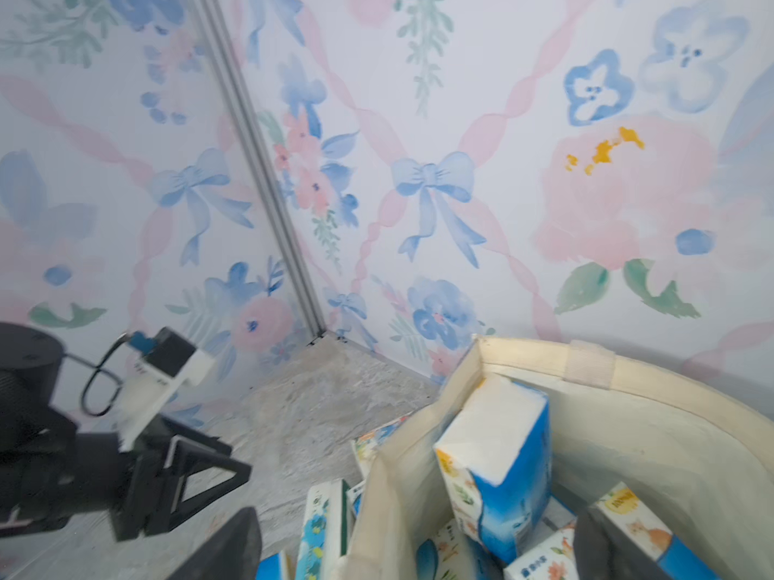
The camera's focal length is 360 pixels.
How far forward along the approach axis does the blue-and-white tissue pack at pixel x=493, y=445 sit relative to the gripper's fingertips? (Unit: mm) Tell me briefly.
Answer:
159mm ahead.
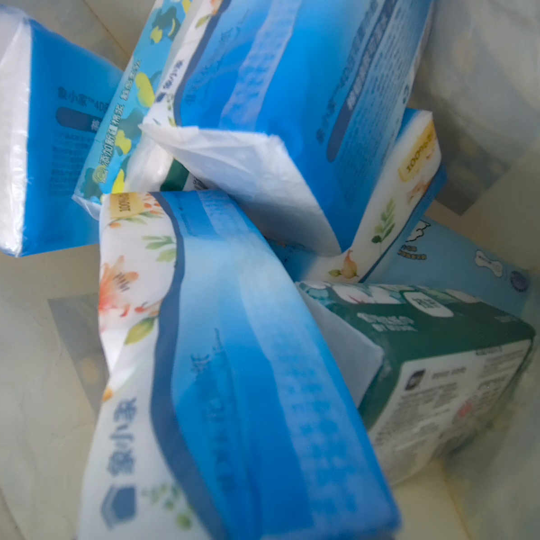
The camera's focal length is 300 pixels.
How far forward along the approach axis does the floral blue-and-white tissue pack at pixel x=27, y=88 sit relative to the gripper's fingertips? (Unit: mm) Tell me briefly.
Answer:
81mm ahead.
